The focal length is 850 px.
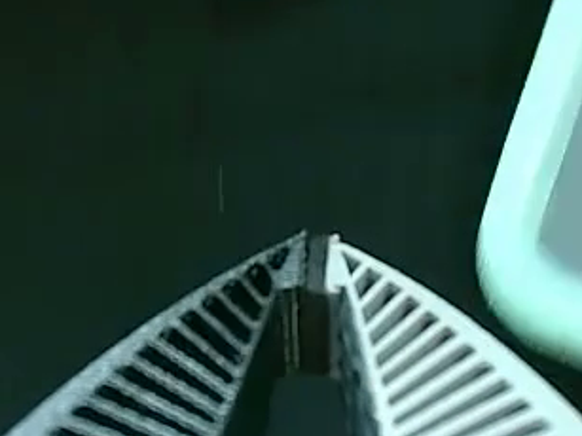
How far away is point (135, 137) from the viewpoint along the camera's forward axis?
12.22 inches

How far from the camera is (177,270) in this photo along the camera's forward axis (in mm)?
285

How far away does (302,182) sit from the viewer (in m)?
0.275

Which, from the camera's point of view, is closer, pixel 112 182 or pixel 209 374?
pixel 209 374

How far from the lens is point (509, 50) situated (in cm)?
26.0

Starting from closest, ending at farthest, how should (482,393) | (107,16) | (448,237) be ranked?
(482,393) → (448,237) → (107,16)

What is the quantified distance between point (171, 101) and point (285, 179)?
2.33 inches

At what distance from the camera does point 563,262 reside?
227 mm

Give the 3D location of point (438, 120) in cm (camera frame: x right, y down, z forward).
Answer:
(4.6, -3.0, 26.1)

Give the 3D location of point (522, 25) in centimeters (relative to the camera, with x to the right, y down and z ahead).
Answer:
(7.3, -6.1, 26.2)

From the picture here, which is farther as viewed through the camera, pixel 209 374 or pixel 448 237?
pixel 448 237

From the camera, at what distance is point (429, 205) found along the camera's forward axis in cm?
25.1

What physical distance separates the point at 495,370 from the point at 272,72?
20.8cm

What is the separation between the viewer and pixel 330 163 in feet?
0.892

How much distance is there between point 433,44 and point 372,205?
58mm

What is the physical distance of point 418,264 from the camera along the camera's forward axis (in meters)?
0.247

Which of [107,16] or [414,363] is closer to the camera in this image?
[414,363]

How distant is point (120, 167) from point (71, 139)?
0.089ft

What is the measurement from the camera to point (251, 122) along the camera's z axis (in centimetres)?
29.1

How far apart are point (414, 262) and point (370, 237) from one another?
16 mm

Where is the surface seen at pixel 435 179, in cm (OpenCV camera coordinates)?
(4.3, -1.1, 25.3)

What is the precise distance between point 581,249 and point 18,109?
22.3 cm

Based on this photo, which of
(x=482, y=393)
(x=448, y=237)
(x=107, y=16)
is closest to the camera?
(x=482, y=393)
